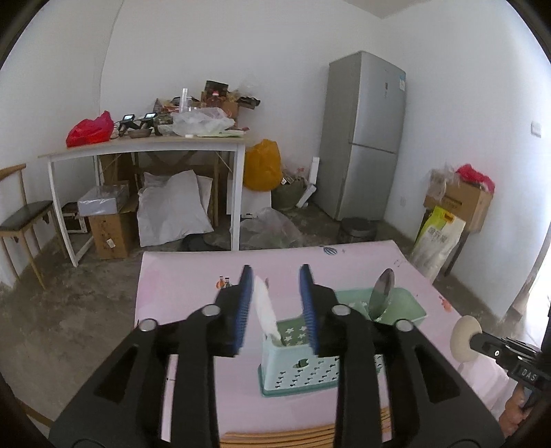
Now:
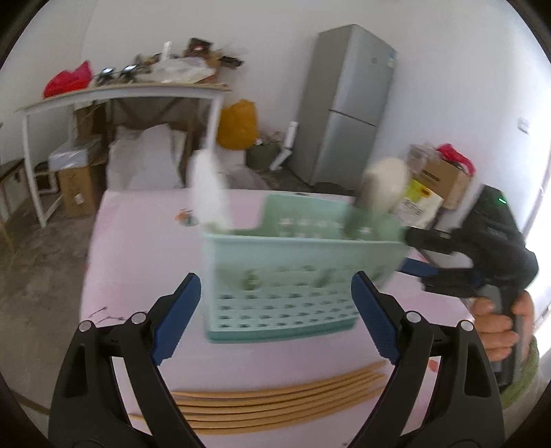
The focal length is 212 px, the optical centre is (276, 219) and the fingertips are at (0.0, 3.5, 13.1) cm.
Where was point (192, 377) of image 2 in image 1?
[249, 421]
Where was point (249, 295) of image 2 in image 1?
[299, 369]
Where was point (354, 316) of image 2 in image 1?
[380, 366]
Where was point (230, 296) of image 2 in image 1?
[284, 372]
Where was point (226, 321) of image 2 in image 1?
[279, 384]
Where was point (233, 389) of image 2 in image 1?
[281, 429]
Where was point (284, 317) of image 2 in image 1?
[324, 377]
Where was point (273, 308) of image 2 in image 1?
[316, 373]
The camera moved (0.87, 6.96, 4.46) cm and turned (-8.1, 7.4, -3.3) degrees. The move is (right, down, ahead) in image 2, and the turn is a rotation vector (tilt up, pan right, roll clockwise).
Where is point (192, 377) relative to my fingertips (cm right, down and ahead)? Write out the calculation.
Same point in image 1: (249, 421)
Lens distortion: too large to triangulate
Depth by eye ~ 14.0 cm
Right of the camera ~ -7.6 cm
Down from the camera ~ 14.3 cm
Offset = (right, down, depth) - fingertips = (-7.6, 14.3, 14.0) - (0.0, 3.5, 13.1) = (-7.6, 10.8, 0.9) cm
Between the fingers? no
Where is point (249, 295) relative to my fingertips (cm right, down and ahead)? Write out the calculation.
Same point in image 1: (299, 369)
Lens distortion: too large to triangulate
Depth by eye ~ 14.3 cm
Right of the camera ~ -1.9 cm
Down from the camera ~ 5.4 cm
Offset = (right, down, depth) - fingertips = (-1.9, 5.4, 14.3) - (0.0, 3.5, 13.1) = (-1.9, 1.9, 1.2) cm
Between the fingers? no
